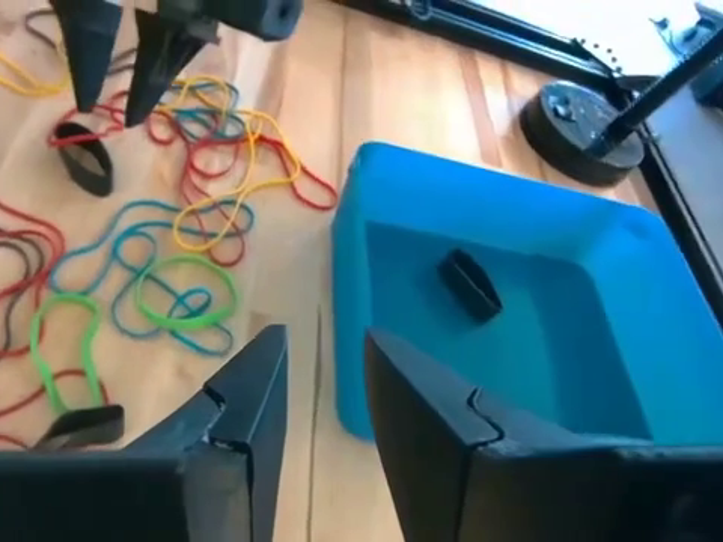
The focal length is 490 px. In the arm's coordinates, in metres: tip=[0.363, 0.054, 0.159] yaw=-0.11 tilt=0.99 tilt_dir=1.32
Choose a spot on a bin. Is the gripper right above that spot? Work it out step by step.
Bin: at (518, 362)
Going straight down, the gripper lands at: (236, 499)
Gap right in the picture: about 0.192 m
Gap up in the picture: about 0.098 m
Picture right, in the arm's axes = (cos(yaw), sin(yaw)) = (cos(-0.11), sin(-0.11)) = (0.994, -0.110)
Picture up, in the arm's axes = (-sin(yaw), cos(yaw)) = (0.110, 0.994)
Move = gap right * picture right + gap up * picture up = 0.192 * (0.994, -0.110) + 0.098 * (0.110, 0.994) = (0.202, 0.076) m
Goal = tip + move = (0.363, 0.054) + (0.202, 0.076) = (0.565, 0.130) m
Distance to move = sqrt(0.202^2 + 0.076^2) = 0.216 m
Lined up (within 0.02 m)? 0.216 >= 0.02, so no
